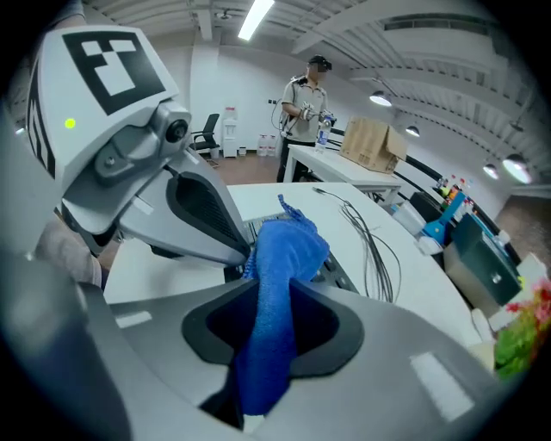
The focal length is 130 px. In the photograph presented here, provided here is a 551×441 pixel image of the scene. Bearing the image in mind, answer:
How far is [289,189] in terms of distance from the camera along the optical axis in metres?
0.32

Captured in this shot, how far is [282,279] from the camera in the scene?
0.317 ft

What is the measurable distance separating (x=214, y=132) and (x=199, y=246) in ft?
10.80

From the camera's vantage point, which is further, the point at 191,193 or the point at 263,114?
the point at 263,114

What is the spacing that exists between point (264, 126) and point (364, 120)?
277.6 cm

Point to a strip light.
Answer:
(256, 19)

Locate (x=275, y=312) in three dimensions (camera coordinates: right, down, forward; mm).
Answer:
(0, 66, 78)

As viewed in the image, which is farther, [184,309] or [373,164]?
[373,164]

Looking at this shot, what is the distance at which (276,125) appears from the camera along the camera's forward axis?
2.82m

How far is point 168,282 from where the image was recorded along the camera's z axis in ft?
0.38

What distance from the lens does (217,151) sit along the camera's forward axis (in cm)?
253.9

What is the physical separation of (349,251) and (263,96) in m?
3.56

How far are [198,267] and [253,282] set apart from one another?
9.1 centimetres

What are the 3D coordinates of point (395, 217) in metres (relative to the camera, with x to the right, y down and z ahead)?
(0.326, 0.002, 0.283)

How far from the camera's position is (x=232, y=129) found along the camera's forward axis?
248.2cm

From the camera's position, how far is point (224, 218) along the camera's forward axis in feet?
0.36

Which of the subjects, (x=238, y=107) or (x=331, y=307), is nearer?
(x=331, y=307)

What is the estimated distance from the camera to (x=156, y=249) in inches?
2.47
